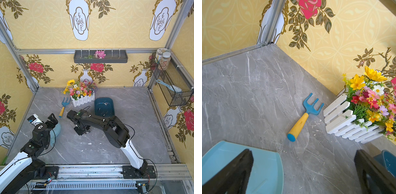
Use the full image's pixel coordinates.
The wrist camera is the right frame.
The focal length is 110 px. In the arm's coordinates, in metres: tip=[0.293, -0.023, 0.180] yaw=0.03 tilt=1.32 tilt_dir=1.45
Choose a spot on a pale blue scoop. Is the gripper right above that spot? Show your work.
Pale blue scoop: pixel (263, 168)
Spot straight below the gripper: (254, 186)
Offset right in the picture: about 0.009 m
Offset up in the picture: about 0.029 m
Picture right, in the arm's axes = (cos(yaw), sin(yaw)) = (cos(0.03), sin(0.03)) = (1.000, 0.030)
Picture up, in the arm's axes = (-sin(yaw), cos(yaw)) = (-0.030, 1.000)
Move = offset right * picture right + offset up * picture up = 0.009 * (1.000, 0.030) + 0.029 * (-0.030, 1.000) = (0.008, 0.029) m
Target = tip + move = (0.293, -0.023) + (0.008, 0.029) = (0.301, 0.006) m
Distance to move = sqrt(0.008^2 + 0.029^2) = 0.030 m
Lined up (within 0.02 m)? 0.030 >= 0.02, so no
